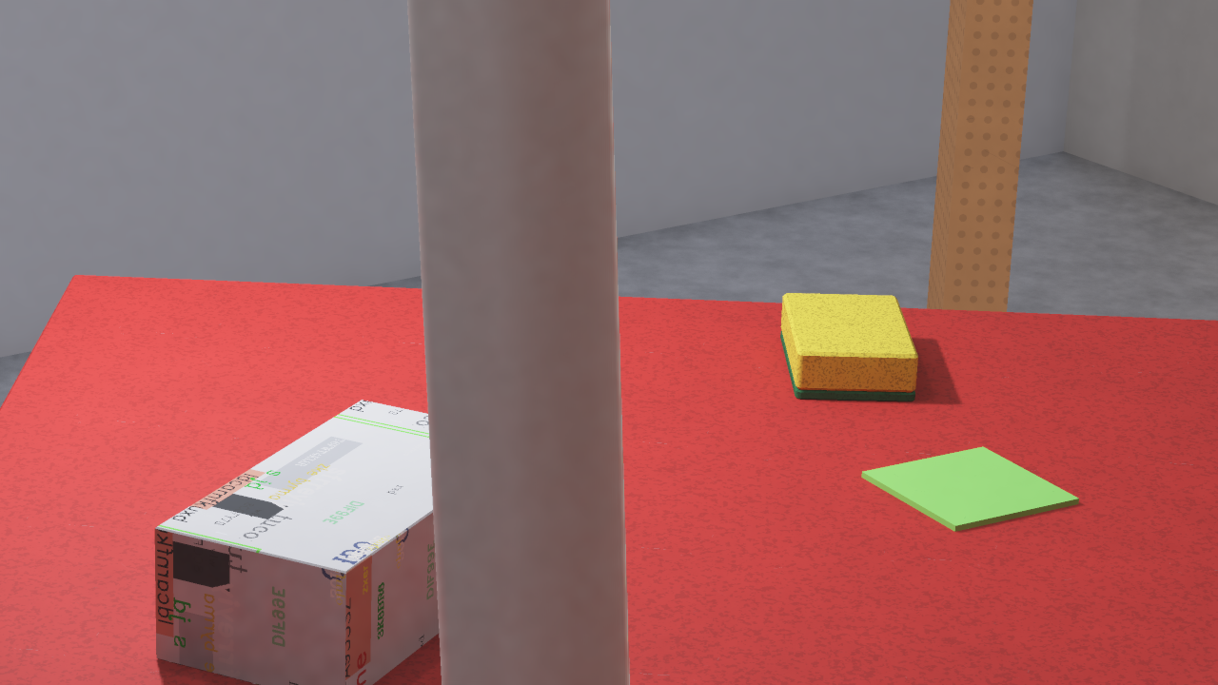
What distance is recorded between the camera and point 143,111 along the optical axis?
14.328ft

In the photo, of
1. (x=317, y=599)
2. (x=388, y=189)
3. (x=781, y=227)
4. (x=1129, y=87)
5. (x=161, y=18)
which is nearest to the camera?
(x=317, y=599)

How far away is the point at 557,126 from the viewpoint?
929mm

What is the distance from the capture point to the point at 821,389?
74.76 inches

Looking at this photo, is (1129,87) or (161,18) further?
(1129,87)

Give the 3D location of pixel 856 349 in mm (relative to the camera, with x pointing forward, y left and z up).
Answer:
(1898, -152, -4)

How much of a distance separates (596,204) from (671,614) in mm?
678

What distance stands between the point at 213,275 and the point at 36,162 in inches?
13.80

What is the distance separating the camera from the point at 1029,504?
1746 millimetres

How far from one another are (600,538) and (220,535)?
0.550 meters

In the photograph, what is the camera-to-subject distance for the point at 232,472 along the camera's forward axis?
175.6 centimetres

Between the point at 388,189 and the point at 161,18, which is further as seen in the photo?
the point at 388,189

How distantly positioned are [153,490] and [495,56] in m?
0.855

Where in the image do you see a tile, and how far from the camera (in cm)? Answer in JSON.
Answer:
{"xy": [970, 488], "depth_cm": 176.6}

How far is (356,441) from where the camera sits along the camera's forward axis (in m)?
1.616

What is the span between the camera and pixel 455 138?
3.056 feet

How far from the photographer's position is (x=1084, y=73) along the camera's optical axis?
5459 mm

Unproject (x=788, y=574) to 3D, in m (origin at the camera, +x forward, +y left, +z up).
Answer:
(1.652, -0.095, -0.123)
